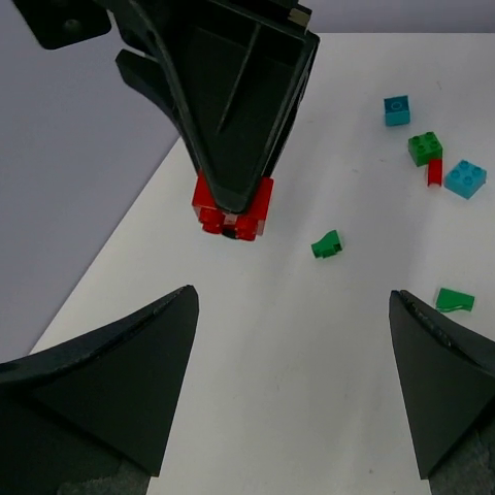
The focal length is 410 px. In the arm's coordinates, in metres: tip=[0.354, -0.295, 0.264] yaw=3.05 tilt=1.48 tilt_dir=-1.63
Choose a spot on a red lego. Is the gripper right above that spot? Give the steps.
Red lego: pixel (245, 226)
Where the gripper would land: (374, 426)
Error right in the picture ≈ -0.027 m
Error up in the picture ≈ 0.047 m
Picture right, in the arm's axes = (cos(yaw), sin(yaw)) = (cos(3.05), sin(3.05)) = (-0.996, 0.091)
Picture up, in the arm's axes = (-sin(yaw), cos(yaw)) = (-0.091, -0.996)
Move = error right × picture right + error up × picture up = -0.027 × (-0.996, 0.091) + 0.047 × (-0.091, -0.996) = (0.023, -0.049) m
Goal = tip + move = (0.354, -0.295) + (0.023, -0.049) = (0.377, -0.344) m
Length of the move = √(0.023² + (-0.049)²) = 0.054 m
Lined up (within 0.02 m)? 0.054 ≥ 0.02, so no
